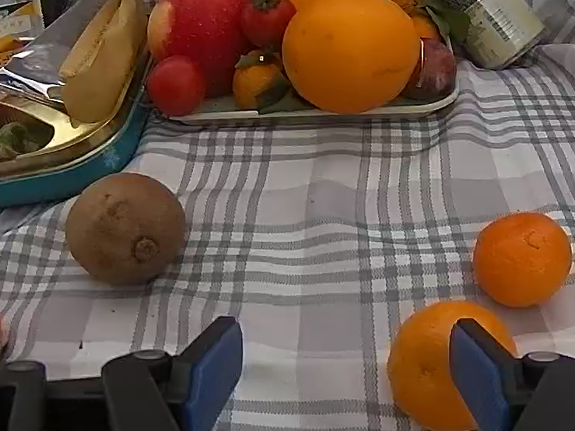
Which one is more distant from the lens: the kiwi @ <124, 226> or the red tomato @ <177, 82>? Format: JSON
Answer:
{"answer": "red tomato"}
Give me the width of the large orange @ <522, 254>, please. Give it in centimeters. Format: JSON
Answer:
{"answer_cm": 3.9}
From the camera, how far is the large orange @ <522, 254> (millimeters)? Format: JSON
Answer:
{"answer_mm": 213}
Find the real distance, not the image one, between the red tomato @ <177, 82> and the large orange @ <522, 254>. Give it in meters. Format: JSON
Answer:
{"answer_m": 0.209}
